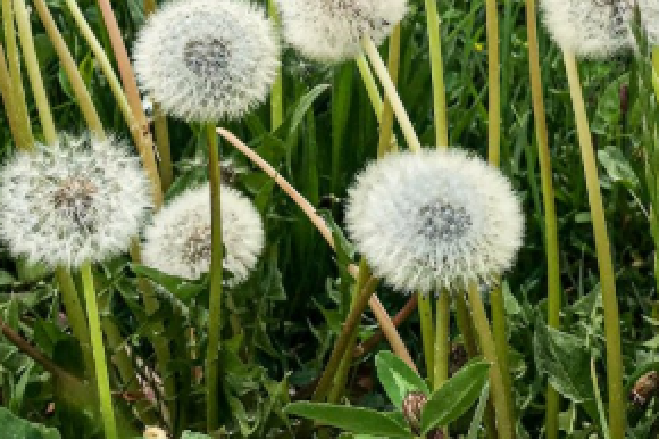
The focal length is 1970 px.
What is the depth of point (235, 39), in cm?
59.5
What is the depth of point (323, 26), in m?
0.598
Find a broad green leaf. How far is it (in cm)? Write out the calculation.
Position in the image: (353, 419)
Edges: (287, 408), (410, 431)
Size in pixels = √((410 - 287)² + (431 - 408)²) = 125 px
Physical size ≈ 3.3 cm
Distance from the camera = focal length × physical size / size in pixels = 1970 × 3.3 / 125 = 52.0 cm
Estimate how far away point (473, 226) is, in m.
0.535
